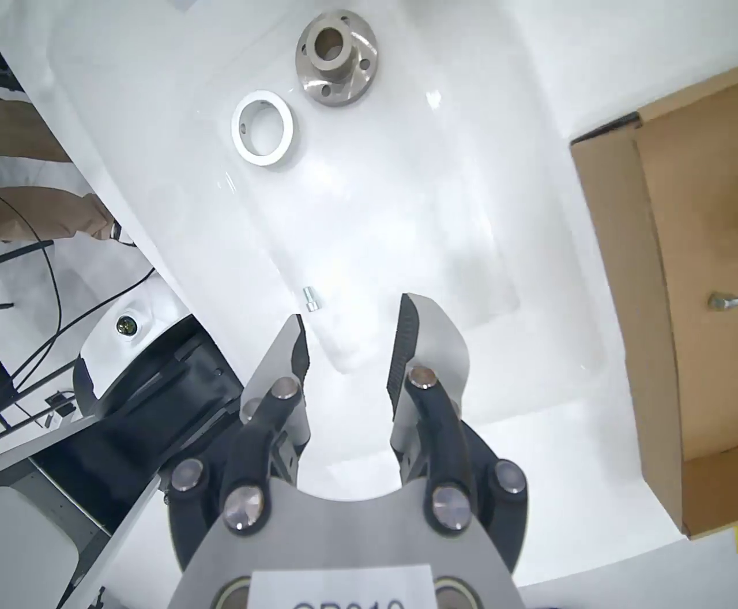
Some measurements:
The camera sees point (432, 451) at a depth of 0.067 metres.
The camera sees the small bolt at (312, 299) at a depth of 0.261 metres.
The camera sees point (601, 245) at a depth of 0.196 metres.
The camera sees point (562, 353) at a depth of 0.236 metres.
The camera sees point (422, 371) at a depth of 0.089 metres.
The camera sees point (124, 468) at a depth of 0.578 metres.
The range from the camera to point (586, 514) is 0.281 metres.
